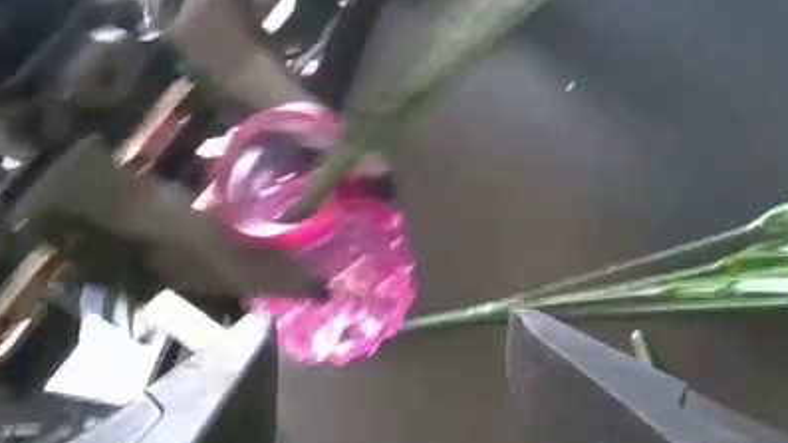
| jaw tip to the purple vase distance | 6.8 cm |
